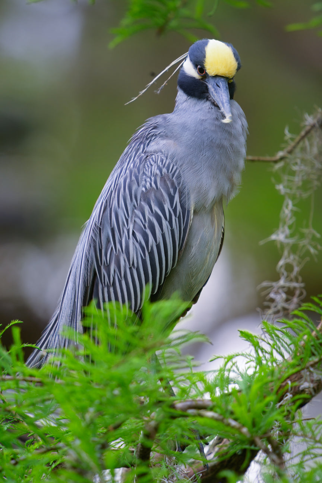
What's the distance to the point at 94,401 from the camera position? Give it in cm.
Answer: ~46.7 cm
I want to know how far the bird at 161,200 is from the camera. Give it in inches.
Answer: ~30.4 in
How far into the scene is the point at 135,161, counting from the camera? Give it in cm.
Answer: ~80.4 cm
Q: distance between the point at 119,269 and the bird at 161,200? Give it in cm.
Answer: ~10.1 cm
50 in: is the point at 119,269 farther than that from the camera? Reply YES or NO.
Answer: NO
